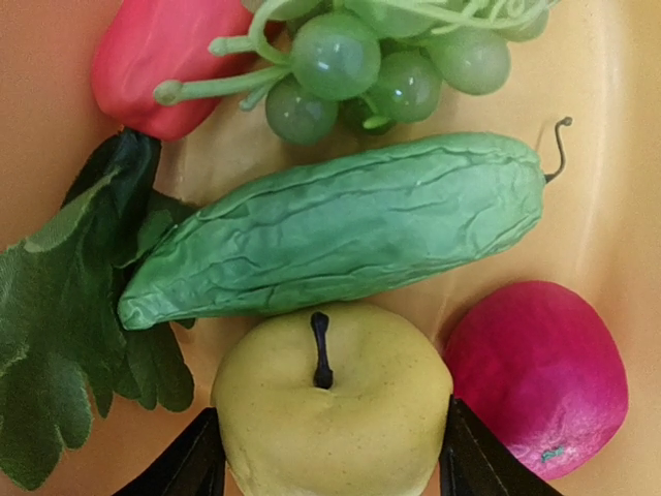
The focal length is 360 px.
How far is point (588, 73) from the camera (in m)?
0.10
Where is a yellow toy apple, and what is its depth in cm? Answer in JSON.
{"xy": [332, 395], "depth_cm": 8.4}
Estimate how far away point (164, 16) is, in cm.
6.2
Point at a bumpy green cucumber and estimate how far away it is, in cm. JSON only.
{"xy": [364, 224], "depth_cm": 8.5}
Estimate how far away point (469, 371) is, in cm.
10.7
